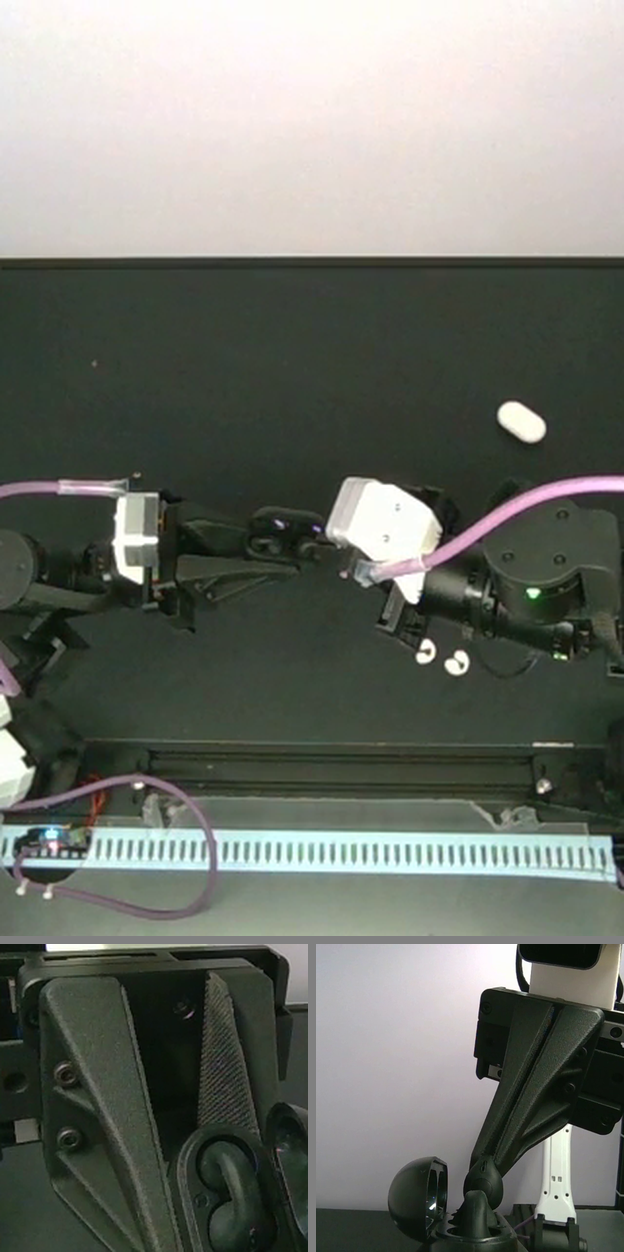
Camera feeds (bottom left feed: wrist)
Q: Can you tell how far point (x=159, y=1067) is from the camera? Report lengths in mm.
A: The distance between the lens and point (x=159, y=1067) is 169 mm.
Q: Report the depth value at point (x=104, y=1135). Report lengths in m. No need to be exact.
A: Point (x=104, y=1135) is at a depth of 0.15 m.
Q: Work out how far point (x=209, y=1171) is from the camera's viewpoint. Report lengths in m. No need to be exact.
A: Point (x=209, y=1171) is at a depth of 0.13 m.
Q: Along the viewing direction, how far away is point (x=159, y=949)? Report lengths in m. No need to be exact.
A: Looking through the camera, point (x=159, y=949) is about 0.17 m away.
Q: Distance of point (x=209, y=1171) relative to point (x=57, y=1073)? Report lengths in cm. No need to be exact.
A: From point (x=57, y=1073) to point (x=209, y=1171) it is 5 cm.
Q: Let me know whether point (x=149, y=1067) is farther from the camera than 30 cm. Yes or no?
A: No
